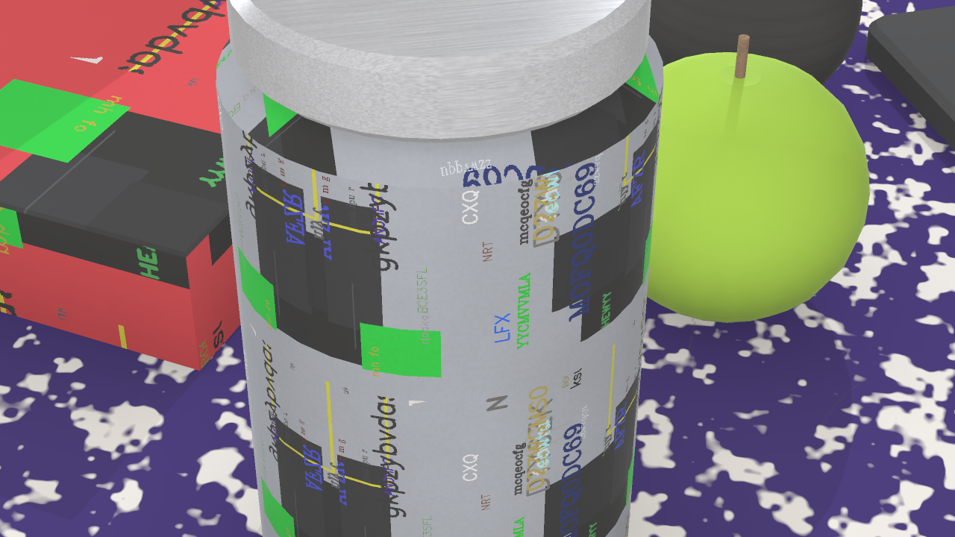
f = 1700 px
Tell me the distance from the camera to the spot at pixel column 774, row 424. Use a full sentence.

Looking through the camera, the spot at pixel column 774, row 424 is about 387mm away.

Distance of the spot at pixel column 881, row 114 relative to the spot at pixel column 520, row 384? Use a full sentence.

The Euclidean distance from the spot at pixel column 520, row 384 to the spot at pixel column 881, row 114 measures 245mm.

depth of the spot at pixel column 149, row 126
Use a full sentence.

The z-distance from the camera to the spot at pixel column 149, row 126 is 424mm.

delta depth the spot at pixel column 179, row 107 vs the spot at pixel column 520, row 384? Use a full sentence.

With the spot at pixel column 520, row 384 set to zero depth, the spot at pixel column 179, row 107 sits at 145mm.

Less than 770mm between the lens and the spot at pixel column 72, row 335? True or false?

True.

